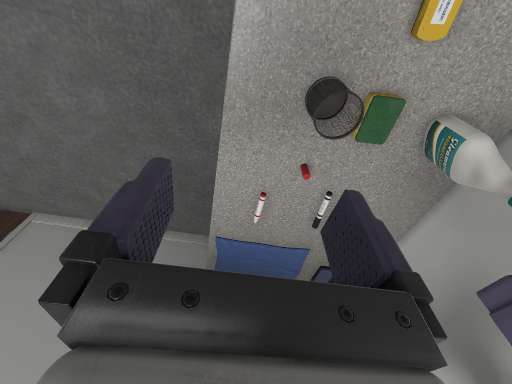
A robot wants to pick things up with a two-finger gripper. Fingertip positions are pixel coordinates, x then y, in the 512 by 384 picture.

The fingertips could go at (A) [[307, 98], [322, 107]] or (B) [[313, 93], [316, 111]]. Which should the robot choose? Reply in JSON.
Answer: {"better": "A", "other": "finger_hits_object"}

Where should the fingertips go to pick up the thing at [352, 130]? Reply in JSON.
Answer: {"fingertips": [[312, 127], [357, 91]]}

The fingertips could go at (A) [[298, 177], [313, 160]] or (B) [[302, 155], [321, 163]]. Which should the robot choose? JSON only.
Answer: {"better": "A", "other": "misses"}

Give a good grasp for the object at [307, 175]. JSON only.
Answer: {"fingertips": [[297, 171], [313, 166]]}

